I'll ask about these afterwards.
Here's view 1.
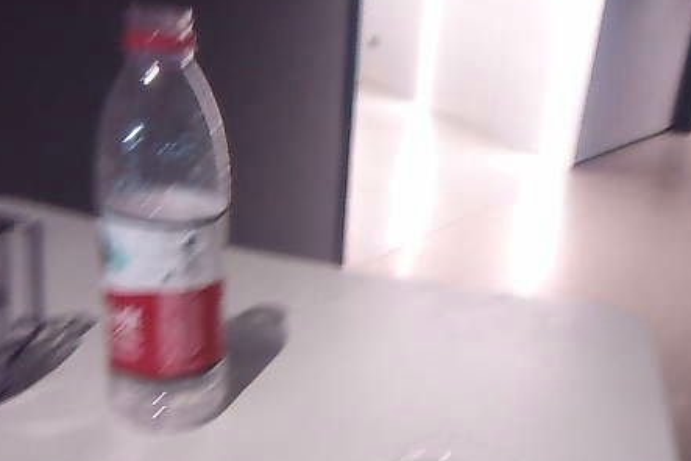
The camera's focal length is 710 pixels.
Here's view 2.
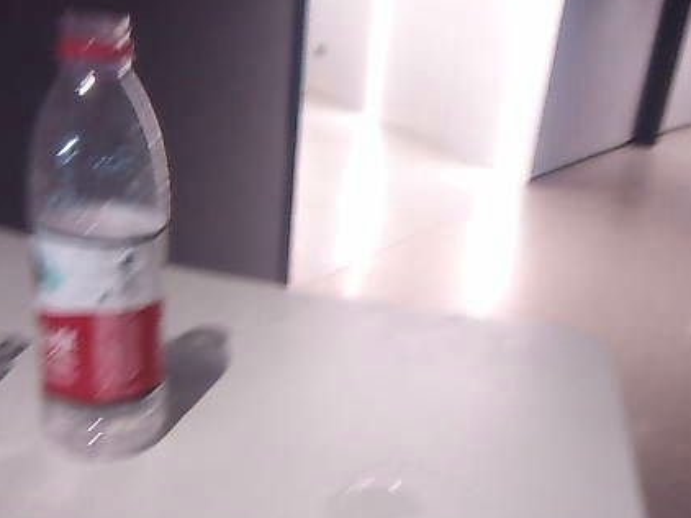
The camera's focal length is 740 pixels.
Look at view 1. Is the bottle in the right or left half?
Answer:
left
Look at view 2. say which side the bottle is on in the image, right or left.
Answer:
left
